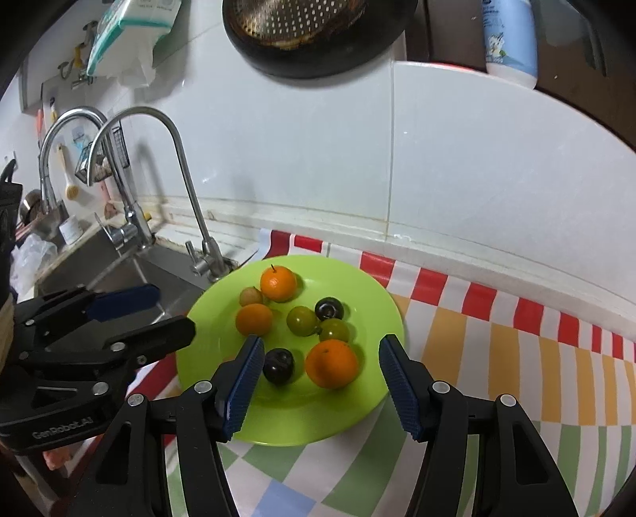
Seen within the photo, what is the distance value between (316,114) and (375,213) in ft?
0.442

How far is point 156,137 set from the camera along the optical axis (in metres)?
0.360

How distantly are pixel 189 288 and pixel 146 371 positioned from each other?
156 mm

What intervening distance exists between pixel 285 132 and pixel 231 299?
20.8 centimetres

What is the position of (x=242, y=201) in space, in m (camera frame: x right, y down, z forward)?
(-0.127, -0.115, 0.365)

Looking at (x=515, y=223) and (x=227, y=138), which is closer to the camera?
(x=515, y=223)

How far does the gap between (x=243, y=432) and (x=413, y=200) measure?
27.2 cm

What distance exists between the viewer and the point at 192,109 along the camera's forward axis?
0.287 metres

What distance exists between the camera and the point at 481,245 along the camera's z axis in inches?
9.25

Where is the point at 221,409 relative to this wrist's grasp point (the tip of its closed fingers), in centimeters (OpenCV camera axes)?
(-3.5, 0.9, -6.1)

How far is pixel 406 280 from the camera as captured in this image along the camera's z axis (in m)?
0.274

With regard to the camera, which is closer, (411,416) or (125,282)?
(411,416)

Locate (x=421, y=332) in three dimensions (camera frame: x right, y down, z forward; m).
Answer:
(0.099, 0.059, 0.227)

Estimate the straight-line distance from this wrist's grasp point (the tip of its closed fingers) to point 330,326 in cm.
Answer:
7.9

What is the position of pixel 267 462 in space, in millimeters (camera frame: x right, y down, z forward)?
(-41, 142, 141)

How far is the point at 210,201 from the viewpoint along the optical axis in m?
0.396

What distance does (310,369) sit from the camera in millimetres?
175

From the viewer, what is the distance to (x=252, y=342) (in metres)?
0.108

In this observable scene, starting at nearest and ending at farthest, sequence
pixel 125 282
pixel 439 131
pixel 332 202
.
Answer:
pixel 439 131 → pixel 332 202 → pixel 125 282

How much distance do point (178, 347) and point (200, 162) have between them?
14.15 inches

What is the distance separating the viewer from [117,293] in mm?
124

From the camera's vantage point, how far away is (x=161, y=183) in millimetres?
444

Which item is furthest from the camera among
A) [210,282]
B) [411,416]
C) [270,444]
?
[210,282]

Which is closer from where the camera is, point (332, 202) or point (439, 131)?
point (439, 131)

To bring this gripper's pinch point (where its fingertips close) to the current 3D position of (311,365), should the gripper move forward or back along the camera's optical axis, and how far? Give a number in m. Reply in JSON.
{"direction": "forward", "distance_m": 0.046}

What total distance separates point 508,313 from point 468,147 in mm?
189

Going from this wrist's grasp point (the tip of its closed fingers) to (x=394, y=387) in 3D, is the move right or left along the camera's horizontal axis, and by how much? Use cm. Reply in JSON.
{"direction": "right", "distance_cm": 2.9}
